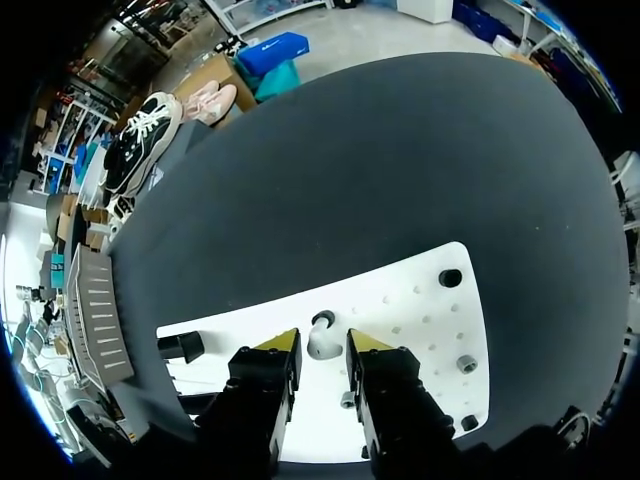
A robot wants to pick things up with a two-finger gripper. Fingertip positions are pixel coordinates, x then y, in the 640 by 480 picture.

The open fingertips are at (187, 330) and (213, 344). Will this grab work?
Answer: Yes

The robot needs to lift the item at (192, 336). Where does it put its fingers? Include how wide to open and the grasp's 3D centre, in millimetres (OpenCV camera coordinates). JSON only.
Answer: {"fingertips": [[194, 321], [209, 363]], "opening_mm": 37, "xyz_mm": [-101, 76, 141]}

